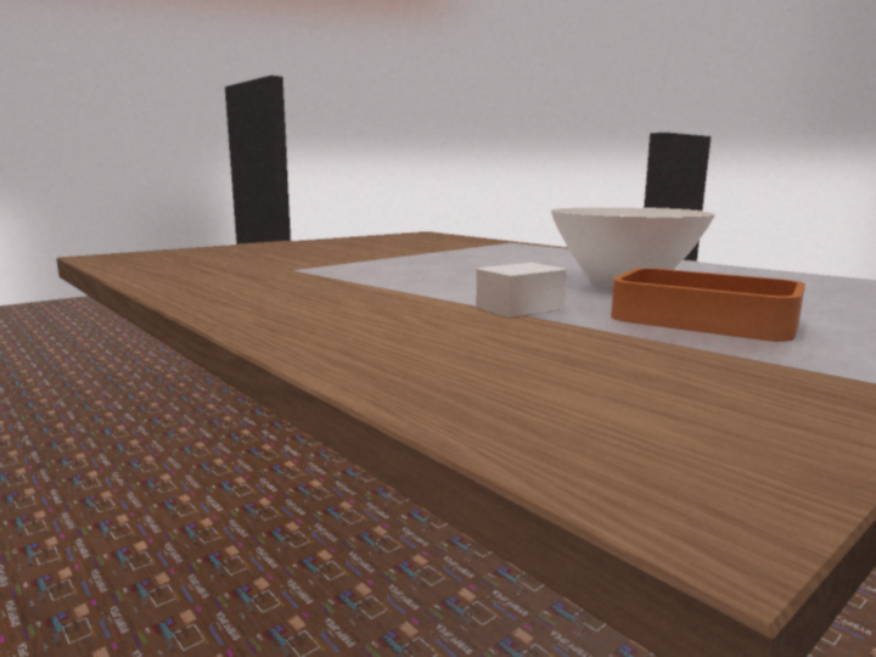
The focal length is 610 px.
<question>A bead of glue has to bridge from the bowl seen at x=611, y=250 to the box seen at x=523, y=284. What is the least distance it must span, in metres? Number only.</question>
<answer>0.08</answer>
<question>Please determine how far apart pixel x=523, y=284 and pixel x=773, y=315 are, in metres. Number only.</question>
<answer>0.18</answer>
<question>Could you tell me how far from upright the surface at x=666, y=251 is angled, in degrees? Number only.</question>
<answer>33</answer>
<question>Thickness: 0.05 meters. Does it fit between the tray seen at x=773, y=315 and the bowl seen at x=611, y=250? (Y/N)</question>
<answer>N</answer>
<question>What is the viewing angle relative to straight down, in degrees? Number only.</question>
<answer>76</answer>
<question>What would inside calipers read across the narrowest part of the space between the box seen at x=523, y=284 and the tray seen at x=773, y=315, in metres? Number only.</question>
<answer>0.04</answer>
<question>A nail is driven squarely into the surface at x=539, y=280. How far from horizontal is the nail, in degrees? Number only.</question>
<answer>0</answer>
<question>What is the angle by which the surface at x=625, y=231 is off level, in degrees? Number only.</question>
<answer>63</answer>
